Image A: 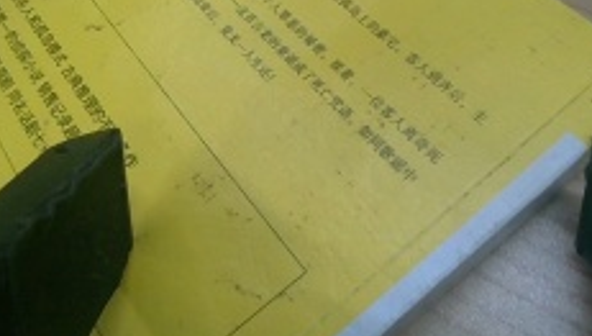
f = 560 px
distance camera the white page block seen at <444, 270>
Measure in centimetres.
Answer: Somewhere near 8.3 cm.
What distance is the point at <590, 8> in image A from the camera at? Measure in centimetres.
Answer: The camera is 12.0 cm from the point at <590, 8> in image A.
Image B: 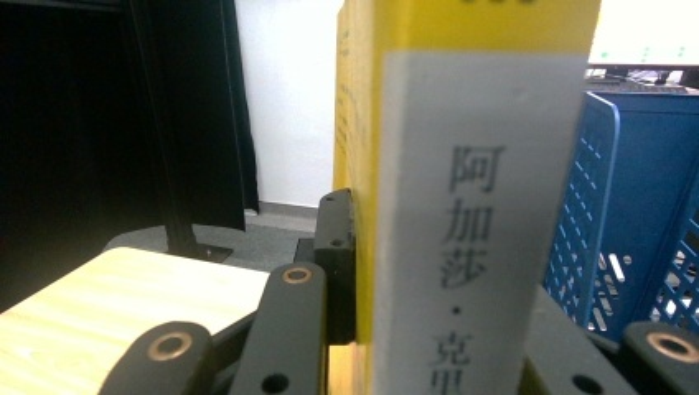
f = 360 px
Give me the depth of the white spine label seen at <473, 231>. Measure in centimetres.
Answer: Estimated at 4.1 cm.
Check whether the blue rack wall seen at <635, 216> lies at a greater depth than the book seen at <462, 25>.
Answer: yep
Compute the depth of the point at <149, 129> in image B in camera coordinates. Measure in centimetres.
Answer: It's 141.8 cm away.
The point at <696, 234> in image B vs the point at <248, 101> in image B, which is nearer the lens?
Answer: The point at <696, 234> in image B is closer to the camera.
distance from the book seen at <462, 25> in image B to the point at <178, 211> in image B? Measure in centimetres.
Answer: About 170.2 cm.
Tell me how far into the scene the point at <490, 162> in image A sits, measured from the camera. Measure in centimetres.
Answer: 8.7 cm, roughly.
